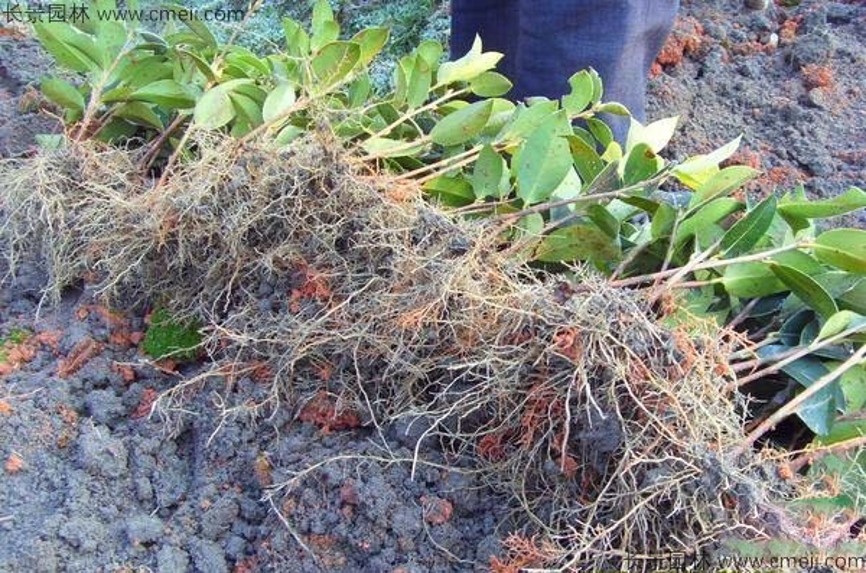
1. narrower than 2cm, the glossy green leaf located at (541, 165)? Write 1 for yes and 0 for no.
0
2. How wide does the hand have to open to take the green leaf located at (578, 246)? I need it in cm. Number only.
2.5
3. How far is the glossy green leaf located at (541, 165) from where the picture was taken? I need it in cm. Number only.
106.8
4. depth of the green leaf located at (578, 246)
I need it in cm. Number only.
104.9
